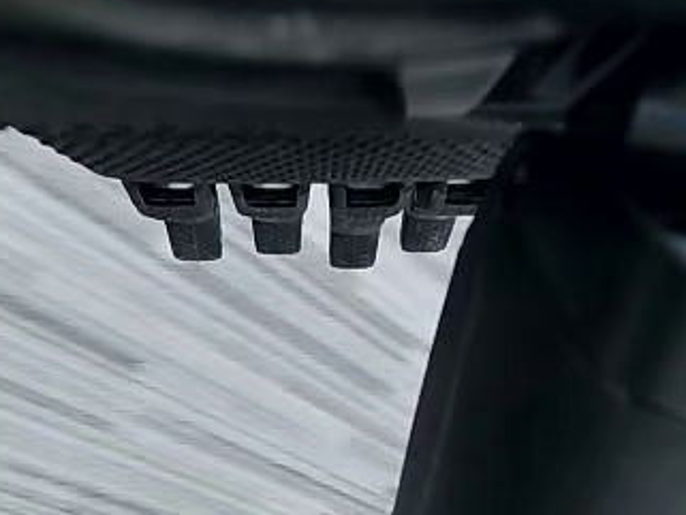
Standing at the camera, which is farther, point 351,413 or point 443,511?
point 351,413

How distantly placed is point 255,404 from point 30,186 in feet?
1.09

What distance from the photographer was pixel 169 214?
12.6 cm

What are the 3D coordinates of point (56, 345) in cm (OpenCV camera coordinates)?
(-26.8, 8.1, 57.6)

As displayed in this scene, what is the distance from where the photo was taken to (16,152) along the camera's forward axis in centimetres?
56.6

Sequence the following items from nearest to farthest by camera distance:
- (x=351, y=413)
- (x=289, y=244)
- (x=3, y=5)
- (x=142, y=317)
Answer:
(x=3, y=5) < (x=289, y=244) < (x=142, y=317) < (x=351, y=413)

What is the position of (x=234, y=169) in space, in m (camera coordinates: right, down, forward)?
(-0.014, -0.011, 0.080)

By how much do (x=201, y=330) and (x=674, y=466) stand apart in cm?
66.7

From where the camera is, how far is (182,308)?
0.67m

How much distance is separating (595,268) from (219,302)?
678 mm

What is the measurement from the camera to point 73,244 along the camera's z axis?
0.60 metres

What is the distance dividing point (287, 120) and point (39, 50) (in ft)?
0.07

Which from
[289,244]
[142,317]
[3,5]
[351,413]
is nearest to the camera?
[3,5]

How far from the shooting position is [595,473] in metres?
0.05

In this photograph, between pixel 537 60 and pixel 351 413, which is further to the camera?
pixel 351 413

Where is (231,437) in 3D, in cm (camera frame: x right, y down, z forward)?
(-12.9, 20.5, 70.3)

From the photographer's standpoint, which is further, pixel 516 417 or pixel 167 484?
pixel 167 484

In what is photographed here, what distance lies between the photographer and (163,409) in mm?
646

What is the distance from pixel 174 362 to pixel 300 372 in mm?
178

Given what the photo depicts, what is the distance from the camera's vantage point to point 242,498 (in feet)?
2.32

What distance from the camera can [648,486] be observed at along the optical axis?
0.05 metres

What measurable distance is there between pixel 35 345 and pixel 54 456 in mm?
106

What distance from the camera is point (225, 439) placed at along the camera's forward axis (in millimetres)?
696
